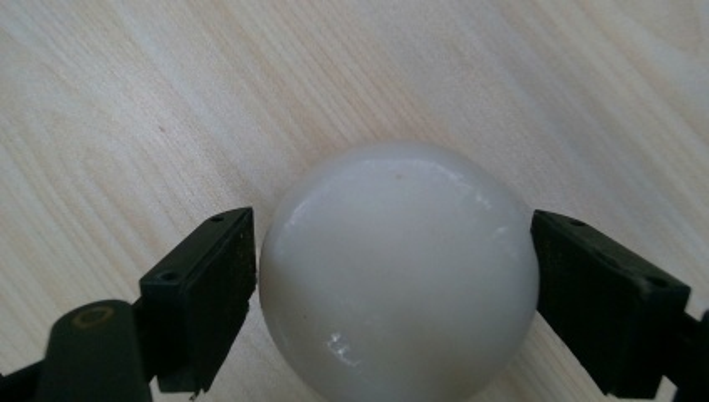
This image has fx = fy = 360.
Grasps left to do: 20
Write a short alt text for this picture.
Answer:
Robot gripper around a smooth whitish round object
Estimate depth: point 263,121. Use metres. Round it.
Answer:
0.11m.
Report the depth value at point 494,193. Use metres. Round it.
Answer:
0.07m.
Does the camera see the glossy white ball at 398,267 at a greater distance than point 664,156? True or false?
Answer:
False.
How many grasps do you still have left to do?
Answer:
I have 20 grasps left to do.
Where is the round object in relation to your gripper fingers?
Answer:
The round object is between your two black gripper fingers, above a light wood-grain surface.
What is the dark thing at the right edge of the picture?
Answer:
A black gripper finger
